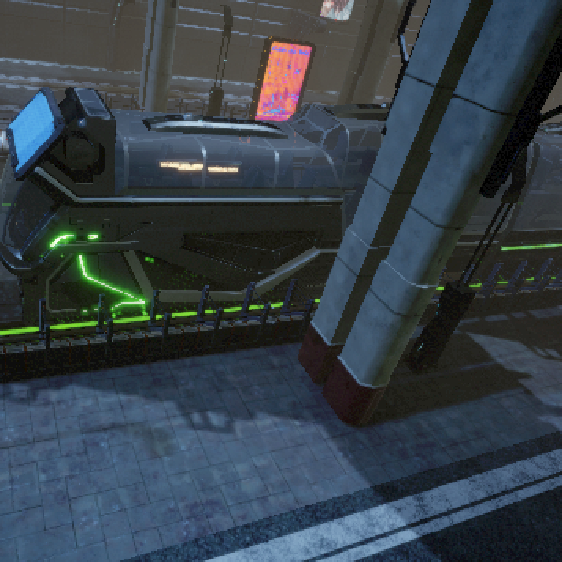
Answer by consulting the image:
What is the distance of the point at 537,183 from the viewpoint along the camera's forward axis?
1730cm

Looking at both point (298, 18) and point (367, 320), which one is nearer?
point (367, 320)

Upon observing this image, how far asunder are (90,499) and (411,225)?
701 cm

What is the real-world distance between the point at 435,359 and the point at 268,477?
5653 mm

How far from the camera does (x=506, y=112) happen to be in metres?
7.43

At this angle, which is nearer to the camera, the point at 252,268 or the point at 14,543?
the point at 14,543

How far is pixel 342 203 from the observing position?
12.8 metres

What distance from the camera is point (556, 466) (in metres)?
11.6

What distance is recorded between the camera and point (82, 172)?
969cm

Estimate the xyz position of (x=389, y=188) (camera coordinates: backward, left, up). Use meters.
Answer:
(-9.25, -1.85, 1.64)

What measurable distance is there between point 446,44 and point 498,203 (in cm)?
1009

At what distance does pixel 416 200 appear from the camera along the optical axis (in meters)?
8.75

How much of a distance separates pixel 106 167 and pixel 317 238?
19.0 ft

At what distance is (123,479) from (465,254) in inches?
485

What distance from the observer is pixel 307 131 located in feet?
90.2

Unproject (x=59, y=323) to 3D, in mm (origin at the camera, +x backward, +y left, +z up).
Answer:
(-11462, 5343, -1025)

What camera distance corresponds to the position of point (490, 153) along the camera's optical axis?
25.4ft

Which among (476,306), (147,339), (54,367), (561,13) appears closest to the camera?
(561,13)

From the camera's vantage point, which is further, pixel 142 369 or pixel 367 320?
pixel 142 369

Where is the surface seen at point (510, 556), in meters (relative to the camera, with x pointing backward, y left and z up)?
(-9.39, -3.94, -4.83)

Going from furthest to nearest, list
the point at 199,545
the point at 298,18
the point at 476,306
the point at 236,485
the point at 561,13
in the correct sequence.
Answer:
the point at 298,18
the point at 476,306
the point at 236,485
the point at 199,545
the point at 561,13

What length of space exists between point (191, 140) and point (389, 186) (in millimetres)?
15897

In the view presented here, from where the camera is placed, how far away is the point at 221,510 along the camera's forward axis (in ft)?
27.7
